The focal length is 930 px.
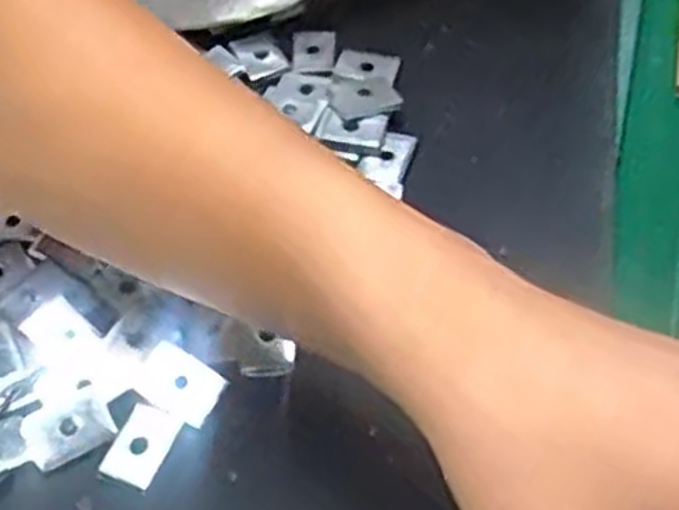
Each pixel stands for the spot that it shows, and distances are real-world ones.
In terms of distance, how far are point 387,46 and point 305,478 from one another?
215 millimetres

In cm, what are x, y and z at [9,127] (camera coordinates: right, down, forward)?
(-10.2, -3.9, 29.1)

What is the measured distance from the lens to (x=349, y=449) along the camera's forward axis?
31.6cm

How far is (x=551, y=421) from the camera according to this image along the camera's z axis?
8.11 inches

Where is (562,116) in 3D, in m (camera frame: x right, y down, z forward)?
(0.099, -0.062, 0.413)

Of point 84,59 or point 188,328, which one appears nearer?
point 84,59

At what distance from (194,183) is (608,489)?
5.48 inches

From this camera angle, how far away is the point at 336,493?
1.013 feet

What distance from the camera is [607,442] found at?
20.1cm

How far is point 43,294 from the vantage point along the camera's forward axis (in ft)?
1.158

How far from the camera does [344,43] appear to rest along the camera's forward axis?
0.435m

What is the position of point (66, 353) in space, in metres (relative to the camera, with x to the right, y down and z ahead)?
(-0.099, 0.035, 0.340)

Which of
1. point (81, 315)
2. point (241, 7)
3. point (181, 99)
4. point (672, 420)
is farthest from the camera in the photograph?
point (241, 7)

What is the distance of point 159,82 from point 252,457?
0.128 metres

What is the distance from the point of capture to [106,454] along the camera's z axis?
31.7cm

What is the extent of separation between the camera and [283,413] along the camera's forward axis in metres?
0.326

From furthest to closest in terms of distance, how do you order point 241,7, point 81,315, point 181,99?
point 241,7
point 81,315
point 181,99

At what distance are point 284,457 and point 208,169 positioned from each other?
10.8 centimetres

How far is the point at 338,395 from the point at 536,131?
0.510ft

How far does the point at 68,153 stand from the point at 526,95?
0.223 metres

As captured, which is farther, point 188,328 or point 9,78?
point 188,328

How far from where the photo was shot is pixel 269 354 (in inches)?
13.31

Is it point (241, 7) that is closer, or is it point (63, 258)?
point (63, 258)
